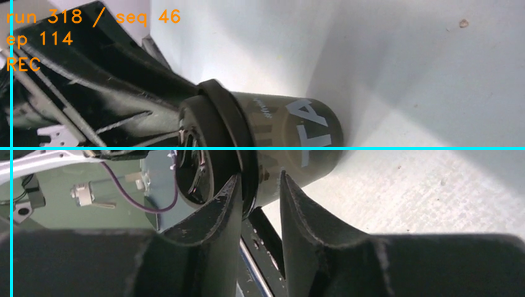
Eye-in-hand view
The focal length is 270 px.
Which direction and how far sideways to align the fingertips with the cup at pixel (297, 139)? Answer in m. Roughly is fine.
0.02 m right.
